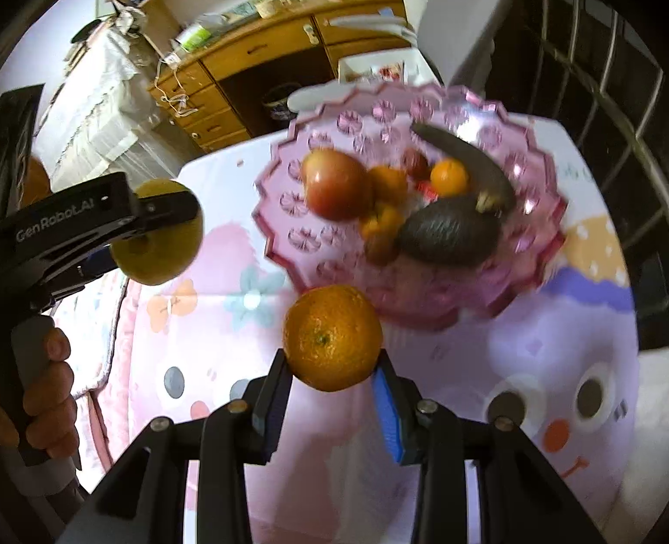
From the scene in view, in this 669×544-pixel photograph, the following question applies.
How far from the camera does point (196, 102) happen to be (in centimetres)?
92.4

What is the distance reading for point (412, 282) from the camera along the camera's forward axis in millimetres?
183

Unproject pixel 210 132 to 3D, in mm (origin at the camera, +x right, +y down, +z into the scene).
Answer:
(-630, -727, 1119)

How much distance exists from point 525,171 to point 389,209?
0.469 ft

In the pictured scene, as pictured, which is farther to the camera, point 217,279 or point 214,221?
point 214,221

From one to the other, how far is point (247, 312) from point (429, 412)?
0.732 feet

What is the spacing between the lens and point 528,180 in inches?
7.25

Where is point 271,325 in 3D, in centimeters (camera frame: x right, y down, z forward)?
(-6.1, 5.2, 24.7)

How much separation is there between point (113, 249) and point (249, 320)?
0.158 metres

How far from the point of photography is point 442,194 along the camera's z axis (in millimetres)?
232

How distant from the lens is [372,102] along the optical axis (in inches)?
10.13

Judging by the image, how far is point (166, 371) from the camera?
26.3 cm

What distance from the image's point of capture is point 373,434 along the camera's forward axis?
0.612 ft

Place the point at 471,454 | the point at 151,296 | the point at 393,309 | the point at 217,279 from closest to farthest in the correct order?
the point at 471,454 → the point at 393,309 → the point at 217,279 → the point at 151,296

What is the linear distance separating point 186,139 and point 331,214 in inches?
56.73

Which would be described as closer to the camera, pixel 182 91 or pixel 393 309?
pixel 393 309

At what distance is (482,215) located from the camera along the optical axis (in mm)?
159

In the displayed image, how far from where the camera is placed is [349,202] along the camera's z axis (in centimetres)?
20.8

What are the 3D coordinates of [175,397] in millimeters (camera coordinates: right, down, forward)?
(-189, 146, 246)

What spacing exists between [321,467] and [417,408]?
17.0 centimetres

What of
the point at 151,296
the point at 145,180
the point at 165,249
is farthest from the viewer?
the point at 145,180

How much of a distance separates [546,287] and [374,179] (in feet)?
0.618

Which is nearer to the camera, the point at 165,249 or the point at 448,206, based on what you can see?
the point at 165,249
